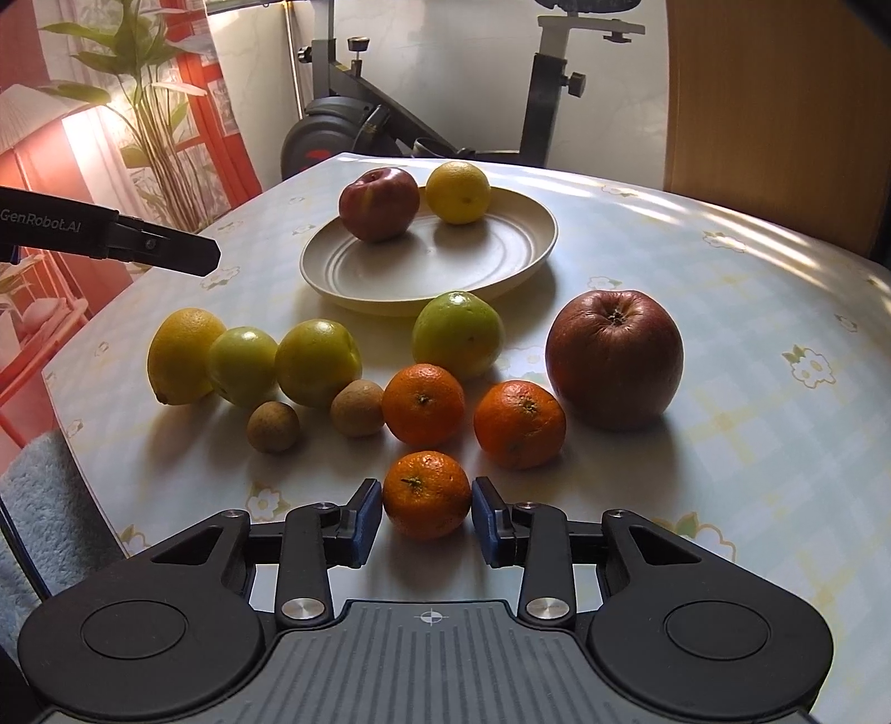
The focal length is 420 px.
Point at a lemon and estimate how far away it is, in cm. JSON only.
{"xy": [184, 338], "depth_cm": 21.8}
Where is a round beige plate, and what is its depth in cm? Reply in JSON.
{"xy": [391, 277], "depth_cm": 30.3}
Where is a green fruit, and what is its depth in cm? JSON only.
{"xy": [459, 333], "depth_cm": 19.7}
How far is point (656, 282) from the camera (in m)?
0.262
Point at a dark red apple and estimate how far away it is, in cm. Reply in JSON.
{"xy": [613, 350], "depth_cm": 15.6}
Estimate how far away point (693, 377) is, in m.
0.199
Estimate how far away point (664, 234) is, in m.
0.309
